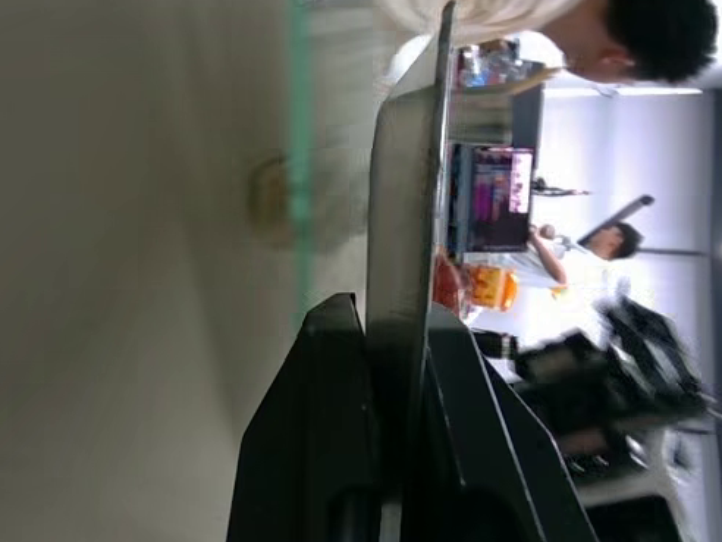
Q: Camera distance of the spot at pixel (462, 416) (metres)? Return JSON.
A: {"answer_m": 0.063}
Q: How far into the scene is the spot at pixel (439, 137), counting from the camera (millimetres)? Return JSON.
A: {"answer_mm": 63}
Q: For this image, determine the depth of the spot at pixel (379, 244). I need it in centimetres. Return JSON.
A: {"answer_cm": 7.0}
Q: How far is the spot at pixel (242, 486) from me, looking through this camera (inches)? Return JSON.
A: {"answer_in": 2.4}
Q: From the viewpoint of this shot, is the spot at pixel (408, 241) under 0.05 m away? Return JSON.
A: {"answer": false}
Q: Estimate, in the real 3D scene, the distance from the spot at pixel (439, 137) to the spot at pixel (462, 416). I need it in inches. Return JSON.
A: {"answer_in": 1.2}
